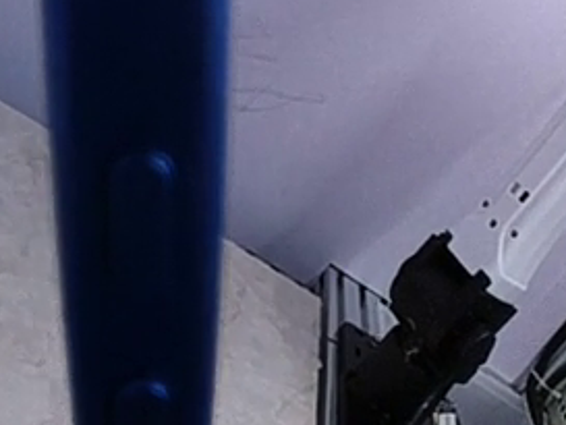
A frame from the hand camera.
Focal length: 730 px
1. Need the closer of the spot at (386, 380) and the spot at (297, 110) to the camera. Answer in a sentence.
For the spot at (386, 380) versus the spot at (297, 110), closer to the camera is the spot at (386, 380).
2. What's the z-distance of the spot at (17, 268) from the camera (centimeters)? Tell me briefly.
The spot at (17, 268) is at a depth of 46.6 centimeters.
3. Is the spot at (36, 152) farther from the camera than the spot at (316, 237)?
nope
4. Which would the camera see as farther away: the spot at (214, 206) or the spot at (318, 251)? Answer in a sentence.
Of the pair the spot at (214, 206) and the spot at (318, 251), the one farther out is the spot at (318, 251).
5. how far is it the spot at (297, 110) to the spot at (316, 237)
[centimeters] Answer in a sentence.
A string stretched from the spot at (297, 110) to the spot at (316, 237) would measure 13.8 centimeters.
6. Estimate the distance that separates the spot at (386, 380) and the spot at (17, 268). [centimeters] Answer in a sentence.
The vector from the spot at (386, 380) to the spot at (17, 268) has a length of 29.3 centimeters.
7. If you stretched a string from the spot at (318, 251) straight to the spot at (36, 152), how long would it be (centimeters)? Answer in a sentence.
As the crow flies, the spot at (318, 251) to the spot at (36, 152) is 32.1 centimeters.
